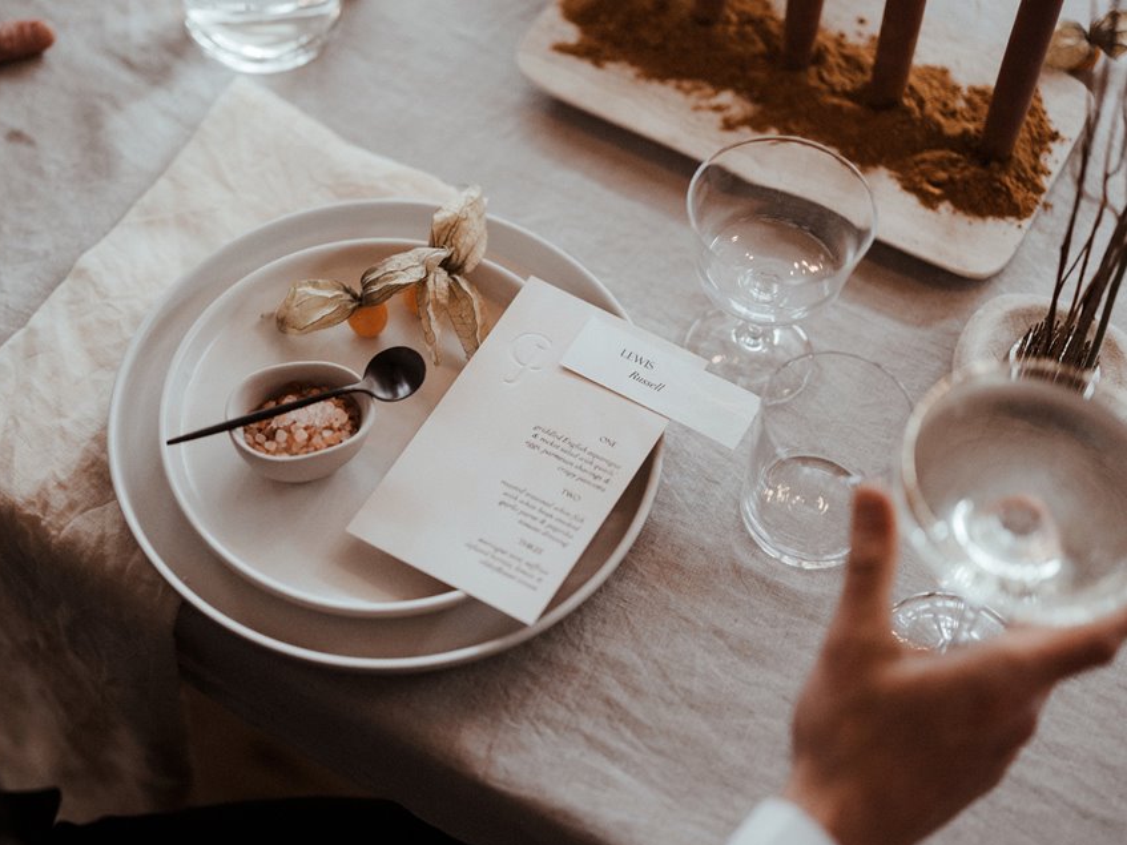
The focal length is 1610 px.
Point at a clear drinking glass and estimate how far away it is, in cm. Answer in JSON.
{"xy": [772, 248], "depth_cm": 78.2}
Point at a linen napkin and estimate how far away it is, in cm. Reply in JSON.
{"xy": [55, 474], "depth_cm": 72.6}
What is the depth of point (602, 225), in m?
0.824
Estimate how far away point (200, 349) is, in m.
0.747
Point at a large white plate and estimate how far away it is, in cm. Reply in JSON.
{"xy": [280, 612], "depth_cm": 68.3}
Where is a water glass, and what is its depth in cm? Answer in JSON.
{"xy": [818, 453], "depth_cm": 73.2}
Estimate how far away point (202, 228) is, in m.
0.810
